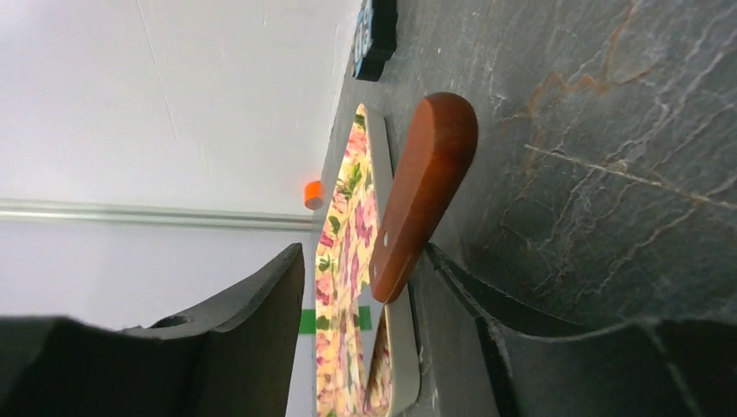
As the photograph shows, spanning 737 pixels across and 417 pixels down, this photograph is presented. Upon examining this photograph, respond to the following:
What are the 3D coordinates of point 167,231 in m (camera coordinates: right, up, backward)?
(-0.409, -0.045, -0.767)

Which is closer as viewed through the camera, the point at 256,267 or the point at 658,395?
the point at 658,395

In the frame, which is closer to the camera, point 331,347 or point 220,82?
point 331,347

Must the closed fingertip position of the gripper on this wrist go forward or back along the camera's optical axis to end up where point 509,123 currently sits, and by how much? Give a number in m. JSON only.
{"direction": "back", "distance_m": 0.022}

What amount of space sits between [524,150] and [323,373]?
394mm

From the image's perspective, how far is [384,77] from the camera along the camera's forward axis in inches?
11.21

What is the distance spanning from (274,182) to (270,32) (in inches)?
12.60

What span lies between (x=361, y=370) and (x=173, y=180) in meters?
0.554

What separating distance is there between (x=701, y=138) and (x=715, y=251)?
0.068ft

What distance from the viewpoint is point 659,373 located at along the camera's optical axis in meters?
0.032

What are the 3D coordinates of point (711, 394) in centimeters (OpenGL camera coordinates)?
(2.8, -1.5, -3.1)

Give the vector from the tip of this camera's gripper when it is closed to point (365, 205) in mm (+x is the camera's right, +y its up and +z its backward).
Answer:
(1, 20, -151)

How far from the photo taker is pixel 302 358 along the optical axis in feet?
0.313

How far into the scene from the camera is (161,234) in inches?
29.99

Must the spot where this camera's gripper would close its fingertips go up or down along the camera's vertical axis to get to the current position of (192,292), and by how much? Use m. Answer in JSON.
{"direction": "down", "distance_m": 0.143}

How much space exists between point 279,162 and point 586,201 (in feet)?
1.994

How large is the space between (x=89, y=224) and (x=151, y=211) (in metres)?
0.120

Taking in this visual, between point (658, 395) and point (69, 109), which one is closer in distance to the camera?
point (658, 395)

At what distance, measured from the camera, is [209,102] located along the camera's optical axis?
20.74 inches

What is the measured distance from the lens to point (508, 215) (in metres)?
0.124

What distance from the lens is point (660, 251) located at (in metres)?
0.075

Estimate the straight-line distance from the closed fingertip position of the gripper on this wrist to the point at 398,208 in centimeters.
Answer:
3.0

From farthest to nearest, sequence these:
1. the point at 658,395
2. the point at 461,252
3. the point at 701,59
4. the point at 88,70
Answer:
the point at 88,70 → the point at 461,252 → the point at 701,59 → the point at 658,395

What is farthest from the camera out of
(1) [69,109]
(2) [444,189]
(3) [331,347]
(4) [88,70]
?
(1) [69,109]

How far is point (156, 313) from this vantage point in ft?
2.265

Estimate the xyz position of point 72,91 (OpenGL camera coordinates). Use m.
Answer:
(-0.391, 0.157, -0.494)

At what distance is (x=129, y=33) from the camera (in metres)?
0.429
